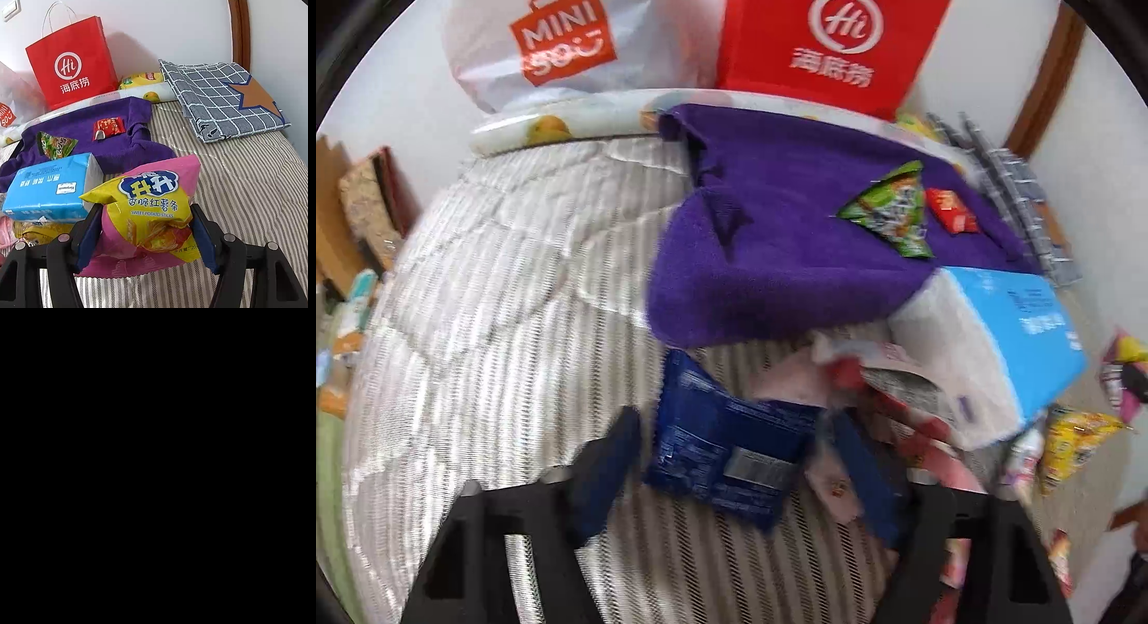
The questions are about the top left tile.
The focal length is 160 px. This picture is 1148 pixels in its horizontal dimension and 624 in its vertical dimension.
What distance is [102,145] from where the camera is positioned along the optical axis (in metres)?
0.29

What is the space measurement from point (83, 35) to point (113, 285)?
1.625 feet

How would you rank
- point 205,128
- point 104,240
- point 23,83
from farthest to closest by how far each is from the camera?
point 23,83
point 205,128
point 104,240

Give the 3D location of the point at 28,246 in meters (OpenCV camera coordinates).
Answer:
(-0.068, 0.049, 0.056)

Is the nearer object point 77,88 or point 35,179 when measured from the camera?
point 35,179

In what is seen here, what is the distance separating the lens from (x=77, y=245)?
6.2 cm

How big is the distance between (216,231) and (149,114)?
0.991 ft

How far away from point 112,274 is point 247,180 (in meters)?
0.21

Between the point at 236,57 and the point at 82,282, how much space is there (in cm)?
73.7

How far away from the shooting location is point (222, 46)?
0.46m

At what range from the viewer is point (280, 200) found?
0.572ft

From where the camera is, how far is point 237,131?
10.27 inches

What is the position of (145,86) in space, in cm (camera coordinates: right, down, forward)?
(-2.2, -18.0, 39.9)

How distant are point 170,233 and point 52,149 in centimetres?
28.3

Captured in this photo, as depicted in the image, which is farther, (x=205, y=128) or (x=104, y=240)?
(x=205, y=128)

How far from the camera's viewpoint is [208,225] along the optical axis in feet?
0.27

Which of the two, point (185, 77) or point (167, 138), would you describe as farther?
point (185, 77)

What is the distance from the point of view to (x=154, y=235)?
87mm

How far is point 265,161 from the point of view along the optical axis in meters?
0.23

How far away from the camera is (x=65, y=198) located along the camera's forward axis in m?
0.15

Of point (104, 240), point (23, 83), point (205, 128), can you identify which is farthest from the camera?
point (23, 83)

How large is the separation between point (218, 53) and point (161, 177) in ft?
1.98

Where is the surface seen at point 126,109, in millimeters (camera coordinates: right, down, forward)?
(-65, -107, 372)
